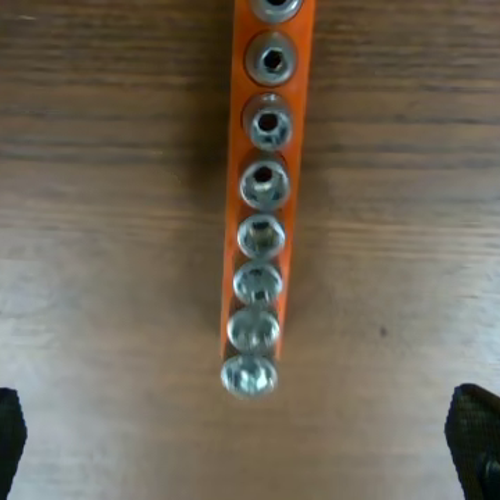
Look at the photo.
Measure the sideways offset of the orange socket rail from the jaws. Answer in inches. Just the number. Use signs: + is left. Answer: -0.3
Vertical offset of the orange socket rail w.r.t. gripper axis, gripper frame. Answer in inches. Just the number. Use signs: + is down. Answer: -2.9
What's the camera's distance to the orange socket rail (inches)? Just the number. Answer: 3.4
